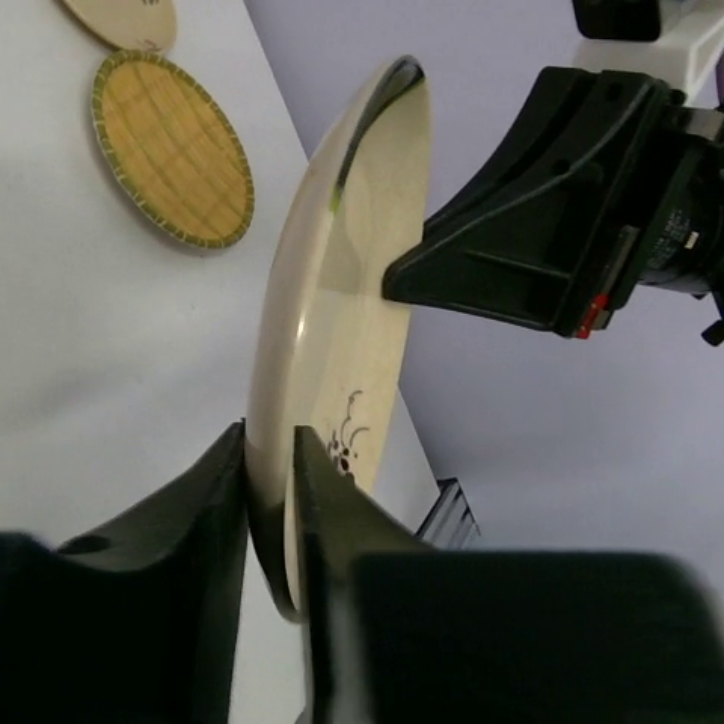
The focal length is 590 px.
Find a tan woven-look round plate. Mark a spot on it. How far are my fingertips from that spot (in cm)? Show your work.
Where the fingertips would meet: at (271, 436), depth ≈ 14.9 cm
Tan woven-look round plate: at (171, 147), depth ≈ 51.3 cm
Ahead = object depth - fingertip depth = 51.3 - 14.9 = 36.4 cm
Right of the fingertips ≈ -10.2 cm
Down from the fingertips ≈ -20.9 cm
Distance = sqrt(ahead^2 + right^2 + down^2) = sqrt(36.4^2 + (-10.2)^2 + (-20.9)^2) = 43.2 cm
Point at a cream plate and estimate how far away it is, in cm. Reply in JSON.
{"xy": [332, 338], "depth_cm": 19.5}
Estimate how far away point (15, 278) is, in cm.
37.0
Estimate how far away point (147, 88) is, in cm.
50.0
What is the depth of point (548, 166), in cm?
22.4
